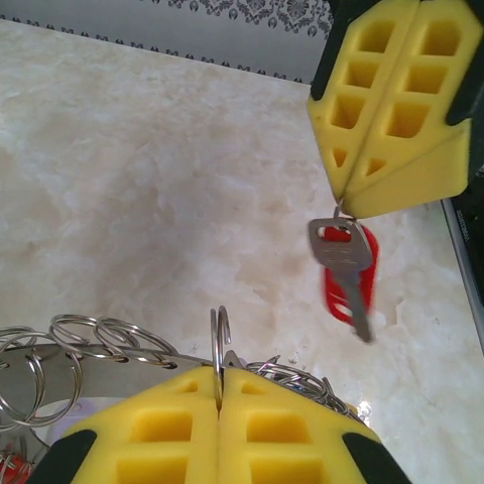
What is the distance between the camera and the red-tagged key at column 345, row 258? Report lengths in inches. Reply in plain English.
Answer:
The red-tagged key at column 345, row 258 sits 5.4 inches from the camera.
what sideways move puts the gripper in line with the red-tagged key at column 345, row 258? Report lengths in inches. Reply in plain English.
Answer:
In the left-right direction, the red-tagged key at column 345, row 258 is displaced from the claw by 1.7 inches to the right.
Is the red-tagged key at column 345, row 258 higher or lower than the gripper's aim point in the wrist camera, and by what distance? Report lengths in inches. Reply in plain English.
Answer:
Aligning the fingers with the red-tagged key at column 345, row 258, as seen in the wrist camera, takes a vertical move of 0.3 inches up.
